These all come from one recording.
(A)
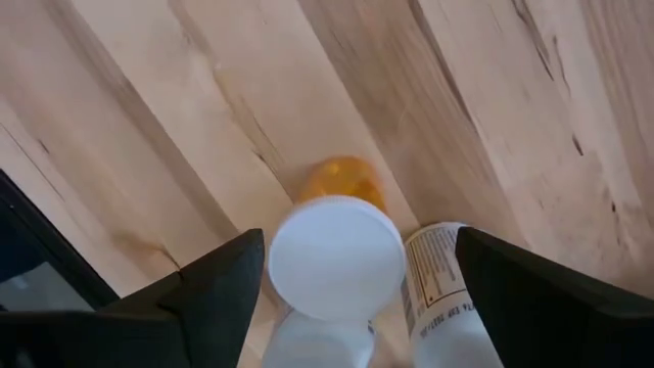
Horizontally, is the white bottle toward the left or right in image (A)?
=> Right.
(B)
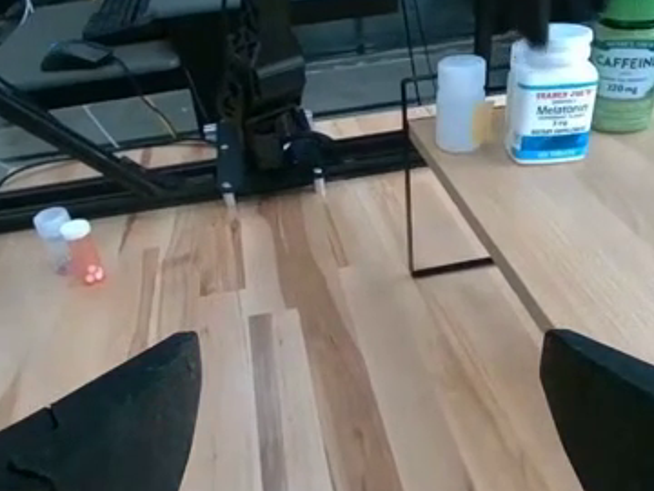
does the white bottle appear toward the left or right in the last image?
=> Right.
